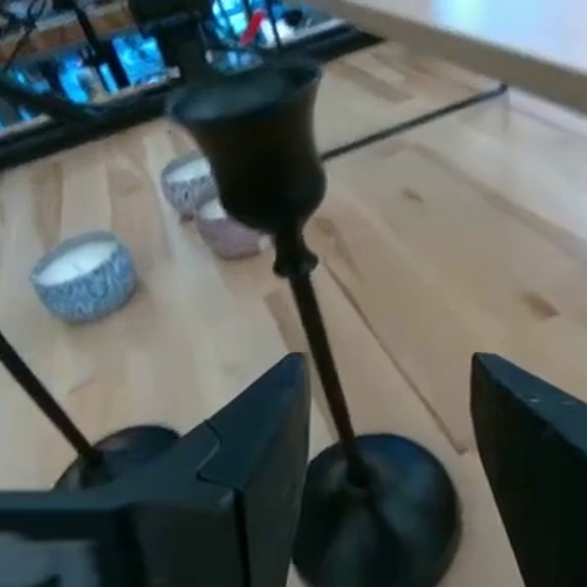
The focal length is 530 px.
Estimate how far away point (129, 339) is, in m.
0.321
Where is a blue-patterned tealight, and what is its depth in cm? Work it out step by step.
Location: (83, 276)
Edge pixels: (42, 299), (129, 256)
Apparent size = sqrt((129 - 42)^2 + (299 - 256)^2) = 97 px
True size: about 5.7 cm
Depth = focal length * true size / apparent size = 530 * 5.7 / 97 = 31.1 cm
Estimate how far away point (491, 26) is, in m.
0.175
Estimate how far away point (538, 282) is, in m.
0.289
